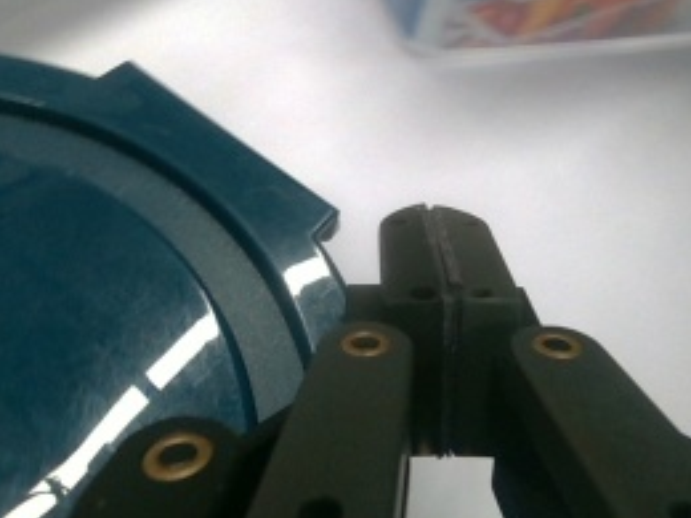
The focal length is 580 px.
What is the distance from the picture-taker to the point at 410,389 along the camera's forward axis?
7.0cm

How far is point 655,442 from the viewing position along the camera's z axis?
58 millimetres

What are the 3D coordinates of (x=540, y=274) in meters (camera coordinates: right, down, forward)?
(0.063, 0.005, 0.183)

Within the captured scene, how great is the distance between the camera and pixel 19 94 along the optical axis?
0.16 m

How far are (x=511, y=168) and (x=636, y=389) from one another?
14.5 centimetres

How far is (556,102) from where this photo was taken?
0.22m

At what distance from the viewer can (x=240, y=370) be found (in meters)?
0.13

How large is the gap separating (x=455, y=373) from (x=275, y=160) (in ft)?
0.39

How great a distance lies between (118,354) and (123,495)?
0.08 metres

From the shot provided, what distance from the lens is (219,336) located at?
13.8cm

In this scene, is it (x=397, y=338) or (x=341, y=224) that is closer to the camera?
(x=397, y=338)

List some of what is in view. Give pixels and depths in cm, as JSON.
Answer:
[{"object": "round blue-lidded container", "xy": [22, 338], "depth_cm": 12.6}]

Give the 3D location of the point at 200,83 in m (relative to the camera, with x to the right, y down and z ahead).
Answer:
(-0.048, -0.059, 0.199)

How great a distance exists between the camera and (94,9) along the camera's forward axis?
20.6 centimetres

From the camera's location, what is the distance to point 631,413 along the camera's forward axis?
2.45 inches

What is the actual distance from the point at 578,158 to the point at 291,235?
0.384ft

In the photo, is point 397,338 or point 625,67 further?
point 625,67

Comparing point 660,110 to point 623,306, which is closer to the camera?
point 623,306
